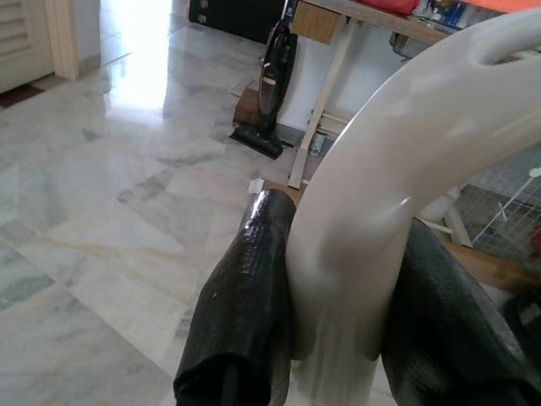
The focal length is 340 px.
Which is closer: the point at (163, 200), the point at (285, 78)?
the point at (163, 200)
How much distance lies between the point at (285, 78) and the point at (163, 200), point to point?
approximately 704 mm
Using depth, how far is the point at (145, 240) from the point at (265, 172)?
approximately 602 mm
Which of these is closer to the viewer: the point at (265, 172) or the point at (172, 223)?
the point at (172, 223)
Report the depth value at the point at (145, 240).
approximately 1007 mm
Would the point at (395, 271) be more than 100 mm from the camera in this shot? Yes or no?
no
In this picture, how far from the camera is the point at (301, 282)?
approximately 61 mm
